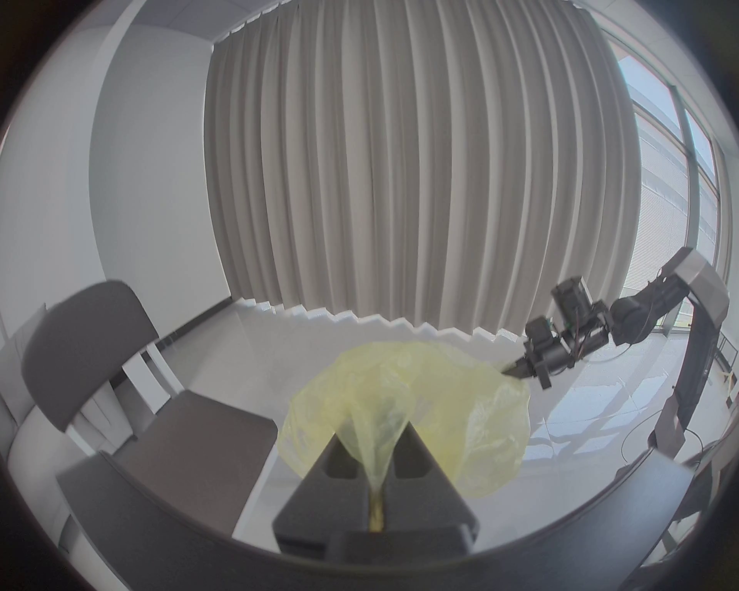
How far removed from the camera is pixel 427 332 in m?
1.385

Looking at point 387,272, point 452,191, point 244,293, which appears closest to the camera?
point 452,191

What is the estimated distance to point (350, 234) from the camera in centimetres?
125.4

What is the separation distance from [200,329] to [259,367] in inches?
31.90

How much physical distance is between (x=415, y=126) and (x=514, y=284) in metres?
1.100

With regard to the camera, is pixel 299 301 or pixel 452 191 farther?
pixel 299 301

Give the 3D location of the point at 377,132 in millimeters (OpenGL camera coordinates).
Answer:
(44, 965, -970)

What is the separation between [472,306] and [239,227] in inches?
74.24

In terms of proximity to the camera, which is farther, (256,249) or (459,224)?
(256,249)

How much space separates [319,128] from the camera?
1.016 m

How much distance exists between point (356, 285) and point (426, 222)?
0.620 m

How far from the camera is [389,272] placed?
1290 millimetres

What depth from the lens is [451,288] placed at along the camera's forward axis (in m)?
1.211

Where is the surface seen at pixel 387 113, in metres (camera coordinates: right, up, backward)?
(0.103, 1.053, -0.894)

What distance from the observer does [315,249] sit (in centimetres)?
143.8

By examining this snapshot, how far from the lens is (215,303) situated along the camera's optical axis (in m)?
1.671

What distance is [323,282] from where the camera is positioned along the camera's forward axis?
1485mm

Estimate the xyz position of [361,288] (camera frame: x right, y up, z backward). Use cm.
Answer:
(-5.3, 4.9, -139.2)

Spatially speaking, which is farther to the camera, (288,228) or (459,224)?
(288,228)

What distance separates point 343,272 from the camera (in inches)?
56.56

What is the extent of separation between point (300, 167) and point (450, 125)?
98.8 centimetres

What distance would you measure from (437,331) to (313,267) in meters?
1.025

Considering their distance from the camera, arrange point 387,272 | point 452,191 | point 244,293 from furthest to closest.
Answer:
point 244,293, point 387,272, point 452,191
